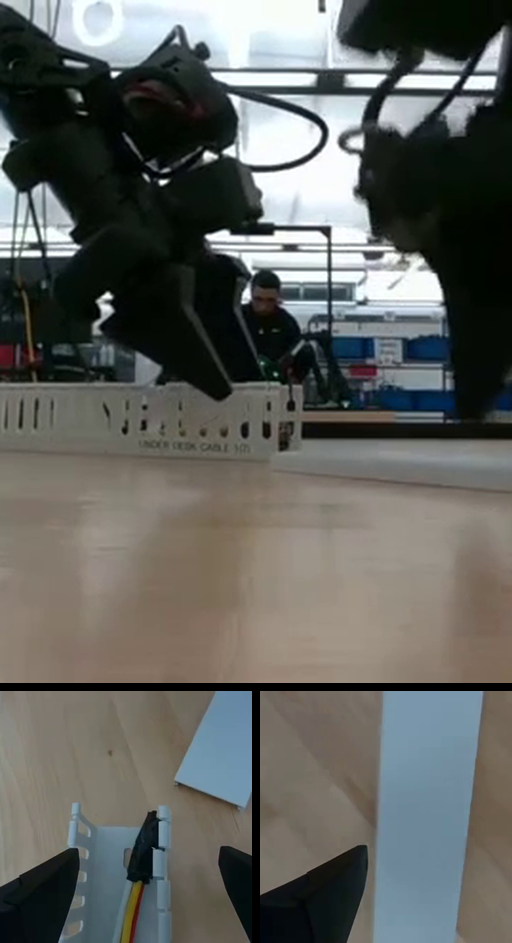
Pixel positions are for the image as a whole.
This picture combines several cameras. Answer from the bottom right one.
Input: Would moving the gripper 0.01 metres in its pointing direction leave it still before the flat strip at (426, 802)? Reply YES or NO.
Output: YES.
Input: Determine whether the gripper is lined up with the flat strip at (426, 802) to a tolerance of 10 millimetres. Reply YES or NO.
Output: NO.
